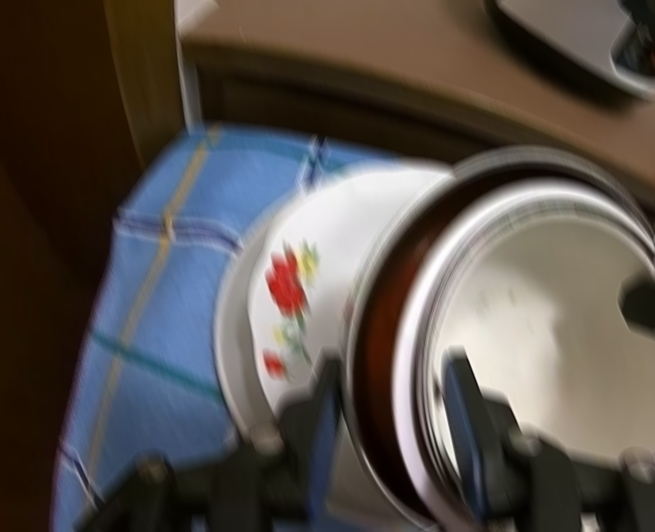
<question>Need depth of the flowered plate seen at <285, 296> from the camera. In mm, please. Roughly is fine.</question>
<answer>171 millimetres</answer>
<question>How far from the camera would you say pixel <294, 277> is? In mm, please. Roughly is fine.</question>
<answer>178 millimetres</answer>
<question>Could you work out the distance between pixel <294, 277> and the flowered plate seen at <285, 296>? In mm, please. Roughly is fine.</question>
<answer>11 millimetres</answer>
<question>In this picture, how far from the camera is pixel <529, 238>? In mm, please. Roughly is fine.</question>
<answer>118 millimetres</answer>
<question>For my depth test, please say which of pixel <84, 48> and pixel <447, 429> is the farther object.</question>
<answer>pixel <84, 48></answer>
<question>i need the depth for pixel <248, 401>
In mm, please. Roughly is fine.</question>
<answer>170 millimetres</answer>
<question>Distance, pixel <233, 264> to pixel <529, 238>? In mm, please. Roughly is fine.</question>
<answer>144 millimetres</answer>
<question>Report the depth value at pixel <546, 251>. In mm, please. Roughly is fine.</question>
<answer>122 millimetres</answer>
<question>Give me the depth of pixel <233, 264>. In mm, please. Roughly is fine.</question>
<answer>202 millimetres</answer>
